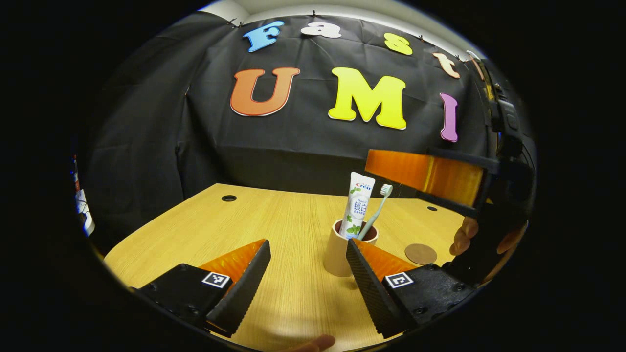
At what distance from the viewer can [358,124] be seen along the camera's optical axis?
55.6cm

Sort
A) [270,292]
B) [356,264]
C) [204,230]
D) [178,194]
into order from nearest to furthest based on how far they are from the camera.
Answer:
[356,264] → [270,292] → [204,230] → [178,194]

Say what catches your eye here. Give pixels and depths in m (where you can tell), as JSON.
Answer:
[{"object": "pale green toothbrush", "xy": [377, 208]}, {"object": "beige cylindrical cup", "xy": [338, 251], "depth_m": 0.206}, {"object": "white toothpaste tube", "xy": [358, 205], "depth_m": 0.227}, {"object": "light wood-grain table", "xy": [274, 220], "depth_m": 0.378}, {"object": "round brown coaster", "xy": [420, 253], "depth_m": 0.260}]

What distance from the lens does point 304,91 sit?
20.67 inches

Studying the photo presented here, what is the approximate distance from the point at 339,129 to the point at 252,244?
1.795 feet

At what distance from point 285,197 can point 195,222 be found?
314mm

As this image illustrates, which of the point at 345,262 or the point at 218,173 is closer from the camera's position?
the point at 345,262

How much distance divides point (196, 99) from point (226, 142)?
1.001ft

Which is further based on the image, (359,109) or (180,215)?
(359,109)

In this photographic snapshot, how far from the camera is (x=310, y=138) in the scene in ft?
1.853

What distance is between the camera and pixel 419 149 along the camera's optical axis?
22.62 inches

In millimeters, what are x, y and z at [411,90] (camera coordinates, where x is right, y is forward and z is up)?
(478, 509, 492)

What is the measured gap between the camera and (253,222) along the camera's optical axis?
1.154 feet

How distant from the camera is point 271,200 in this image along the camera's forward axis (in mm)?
494

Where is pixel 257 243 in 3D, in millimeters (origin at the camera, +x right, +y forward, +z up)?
(-50, 128, -65)

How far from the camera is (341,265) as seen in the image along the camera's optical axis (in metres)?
0.207

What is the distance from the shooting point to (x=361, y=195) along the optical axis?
0.756ft

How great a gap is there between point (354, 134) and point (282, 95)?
1.113 feet
